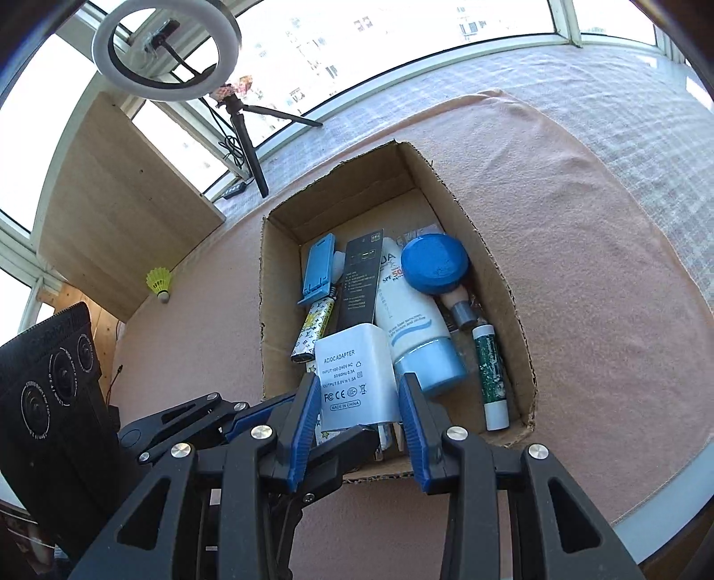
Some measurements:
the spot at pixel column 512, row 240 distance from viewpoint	8.0 inches
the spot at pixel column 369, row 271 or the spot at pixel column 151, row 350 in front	the spot at pixel column 369, row 271
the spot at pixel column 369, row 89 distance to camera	16.6 inches
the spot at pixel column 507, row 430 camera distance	5.6 inches
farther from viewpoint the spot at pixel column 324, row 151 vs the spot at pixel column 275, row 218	the spot at pixel column 324, row 151
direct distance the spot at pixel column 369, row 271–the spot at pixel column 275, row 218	5.2 inches
